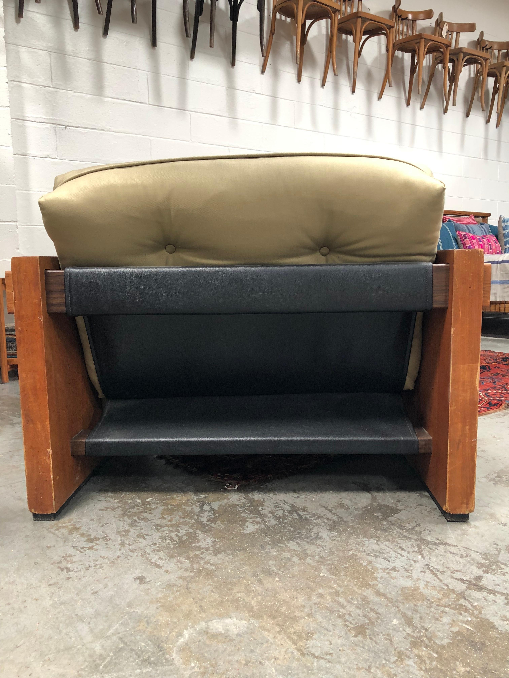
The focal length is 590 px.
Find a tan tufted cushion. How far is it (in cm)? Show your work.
Position in the image: (248, 213)
Edge pixels: (41, 211), (440, 213)
Apparent size = √((440 − 41)² + (213 − 211)²) = 399 px
Real size ≈ 72.8 cm
Distance = focal length × real size ÷ apparent size = 590 × 72.8 ÷ 399 = 107.6 cm
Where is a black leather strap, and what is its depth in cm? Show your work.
Position in the image: (249, 289)
Edge pixels: (67, 292), (431, 287)
Apparent size = √((431 − 67)² + (292 − 287)²) = 364 px
Real size ≈ 68.1 cm
Distance = focal length × real size ÷ apparent size = 590 × 68.1 ÷ 364 = 110.4 cm
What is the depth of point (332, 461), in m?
1.46
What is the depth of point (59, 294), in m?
1.13
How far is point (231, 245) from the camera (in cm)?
110.1
